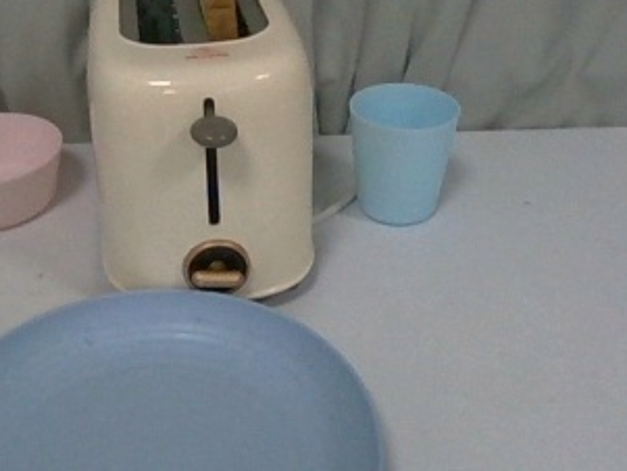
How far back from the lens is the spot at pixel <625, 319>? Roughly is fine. It's 53 centimeters away.
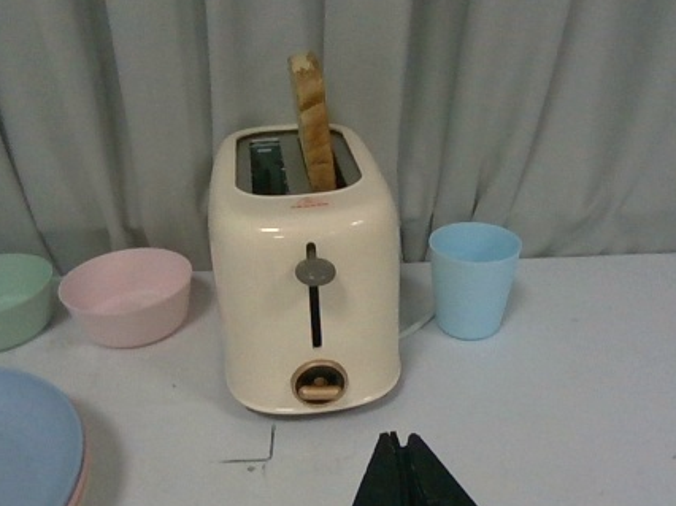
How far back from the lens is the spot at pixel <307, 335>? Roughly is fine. It's 42 centimeters away.
